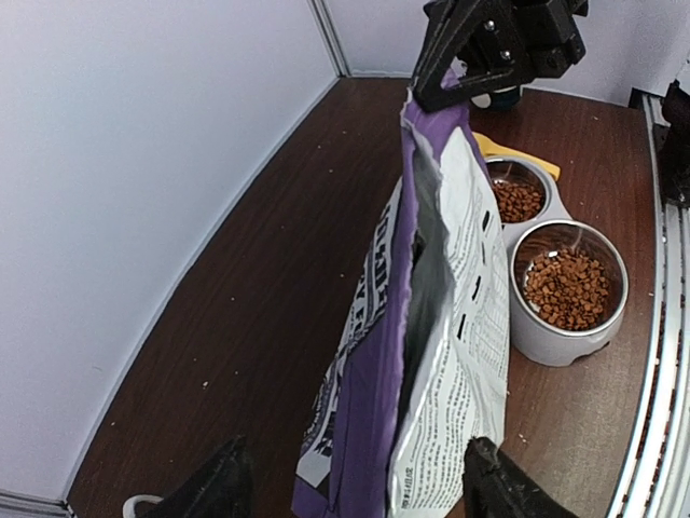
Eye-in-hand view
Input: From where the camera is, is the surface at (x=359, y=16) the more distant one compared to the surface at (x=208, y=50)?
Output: Yes
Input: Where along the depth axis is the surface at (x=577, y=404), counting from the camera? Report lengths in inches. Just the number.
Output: 12.8
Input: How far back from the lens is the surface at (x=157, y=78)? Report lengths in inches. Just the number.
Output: 19.0
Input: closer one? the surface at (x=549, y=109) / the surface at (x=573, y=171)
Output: surface at (x=573, y=171)
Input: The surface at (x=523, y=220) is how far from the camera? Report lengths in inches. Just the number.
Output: 16.7
